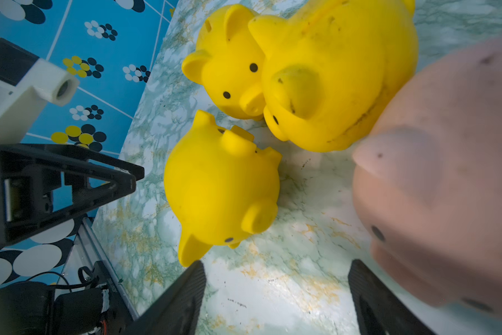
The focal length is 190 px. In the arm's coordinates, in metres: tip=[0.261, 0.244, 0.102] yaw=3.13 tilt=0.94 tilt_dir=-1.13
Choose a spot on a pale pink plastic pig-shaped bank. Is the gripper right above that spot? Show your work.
Pale pink plastic pig-shaped bank: pixel (441, 184)
Spot straight below the gripper: (324, 256)
Gap right in the image ≈ 0.072 m
Gap up in the image ≈ 0.032 m
Image right, in the arm's axes = (cos(yaw), sin(yaw)) = (cos(3.13), sin(3.13)) = (-1.000, 0.012)
Image up, in the arm's axes = (-sin(yaw), cos(yaw)) = (-0.012, -1.000)
Move = gap right × image right + gap up × image up = 0.072 × (-1.000, 0.012) + 0.032 × (-0.012, -1.000) = (-0.072, -0.031) m
Goal = tip + move = (0.261, 0.244) + (-0.072, -0.031) = (0.189, 0.213) m
Length of the move = √((-0.072)² + (-0.031)²) = 0.078 m
Lined up (within 0.02 m)? 0.078 ≥ 0.02, so no
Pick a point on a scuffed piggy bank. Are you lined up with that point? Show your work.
Scuffed piggy bank: pixel (221, 182)
Spot straight below the gripper: (324, 256)
Gap right in the image ≈ -0.046 m
Gap up in the image ≈ 0.050 m
Image right, in the arm's axes = (cos(yaw), sin(yaw)) = (cos(3.13), sin(3.13)) = (-1.000, 0.012)
Image up, in the arm's axes = (-sin(yaw), cos(yaw)) = (-0.012, -1.000)
Move = gap right × image right + gap up × image up = -0.046 × (-1.000, 0.012) + 0.050 × (-0.012, -1.000) = (0.045, -0.051) m
Goal = tip + move = (0.261, 0.244) + (0.045, -0.051) = (0.306, 0.193) m
Length of the move = √(0.045² + (-0.051)²) = 0.068 m
Lined up (within 0.02 m)? 0.068 ≥ 0.02, so no
